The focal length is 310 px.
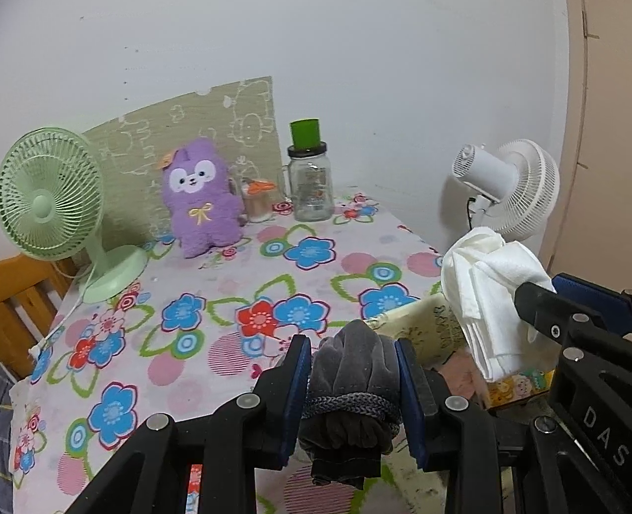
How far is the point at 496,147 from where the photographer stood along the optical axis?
786 mm

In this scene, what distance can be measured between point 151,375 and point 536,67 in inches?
48.89

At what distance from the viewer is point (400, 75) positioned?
23.95 inches

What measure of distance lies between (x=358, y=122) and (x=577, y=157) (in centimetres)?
86.5

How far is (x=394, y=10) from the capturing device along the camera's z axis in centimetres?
51.4

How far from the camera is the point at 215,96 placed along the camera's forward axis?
530mm

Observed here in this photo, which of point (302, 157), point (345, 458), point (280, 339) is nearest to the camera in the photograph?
point (345, 458)

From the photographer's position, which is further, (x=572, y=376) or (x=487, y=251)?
(x=487, y=251)

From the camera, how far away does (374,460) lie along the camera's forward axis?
8.0cm

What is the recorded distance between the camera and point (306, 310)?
380 millimetres

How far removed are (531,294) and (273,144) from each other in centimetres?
60.0

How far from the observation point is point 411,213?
0.816m

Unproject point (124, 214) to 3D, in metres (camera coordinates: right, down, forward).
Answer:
(-0.427, -0.095, 0.577)

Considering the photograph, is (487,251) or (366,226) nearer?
(487,251)

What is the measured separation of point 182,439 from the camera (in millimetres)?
65

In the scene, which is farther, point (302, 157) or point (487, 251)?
point (302, 157)

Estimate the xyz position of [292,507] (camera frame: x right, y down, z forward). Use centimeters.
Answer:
(-2.6, 20.0, 18.4)

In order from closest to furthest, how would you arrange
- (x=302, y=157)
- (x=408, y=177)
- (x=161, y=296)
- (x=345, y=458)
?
1. (x=345, y=458)
2. (x=161, y=296)
3. (x=302, y=157)
4. (x=408, y=177)

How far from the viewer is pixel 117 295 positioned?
46.3 centimetres

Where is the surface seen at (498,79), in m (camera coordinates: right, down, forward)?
(0.514, -0.529, 0.663)

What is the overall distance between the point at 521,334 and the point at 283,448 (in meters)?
0.115

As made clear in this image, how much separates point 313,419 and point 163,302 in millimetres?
411

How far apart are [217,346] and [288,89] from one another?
0.507 metres
